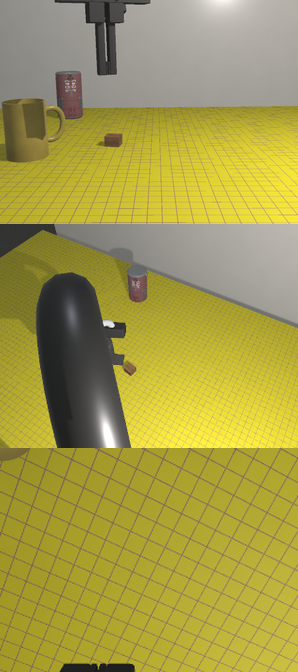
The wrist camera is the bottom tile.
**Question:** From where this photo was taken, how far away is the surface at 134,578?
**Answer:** Roughly 24.5 cm from the viewpoint.

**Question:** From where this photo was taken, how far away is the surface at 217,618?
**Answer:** Roughly 25.0 cm from the viewpoint.

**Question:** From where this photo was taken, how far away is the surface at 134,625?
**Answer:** Roughly 25.8 cm from the viewpoint.

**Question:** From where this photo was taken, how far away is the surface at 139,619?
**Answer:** Roughly 25.6 cm from the viewpoint.

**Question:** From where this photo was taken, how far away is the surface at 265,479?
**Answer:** Roughly 21.4 cm from the viewpoint.

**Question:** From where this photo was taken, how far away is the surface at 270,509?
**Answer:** Roughly 22.0 cm from the viewpoint.

